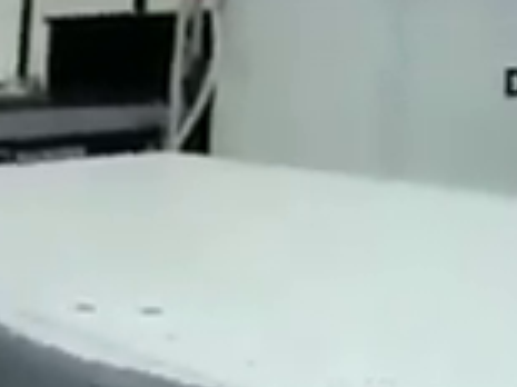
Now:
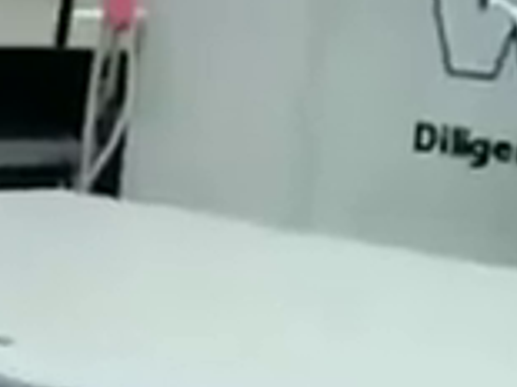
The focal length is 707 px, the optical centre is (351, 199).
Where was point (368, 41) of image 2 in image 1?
out of view
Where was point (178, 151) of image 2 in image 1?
[266, 108]
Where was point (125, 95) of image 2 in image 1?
[211, 54]
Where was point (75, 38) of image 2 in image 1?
[154, 3]
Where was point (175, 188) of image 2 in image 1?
[264, 144]
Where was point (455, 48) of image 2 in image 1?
out of view
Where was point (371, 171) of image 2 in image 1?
[462, 119]
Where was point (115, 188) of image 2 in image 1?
[204, 147]
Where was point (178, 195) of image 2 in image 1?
[267, 151]
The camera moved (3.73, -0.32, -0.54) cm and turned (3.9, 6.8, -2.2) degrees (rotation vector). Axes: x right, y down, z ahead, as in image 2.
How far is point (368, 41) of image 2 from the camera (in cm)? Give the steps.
Same point in image 1: out of view, so can't triangulate
Estimated depth ≈ 260.5 cm
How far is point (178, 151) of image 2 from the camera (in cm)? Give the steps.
Same point in image 1: (266, 108)
Lens distortion: small
With the camera's turn undone = (266, 108) rotated by (-3.9, -6.8, 2.2) degrees = (183, 150)
Parallax in x = 183 - 178 = 5 px, too small to triangulate
Estimated depth ≈ 269.4 cm
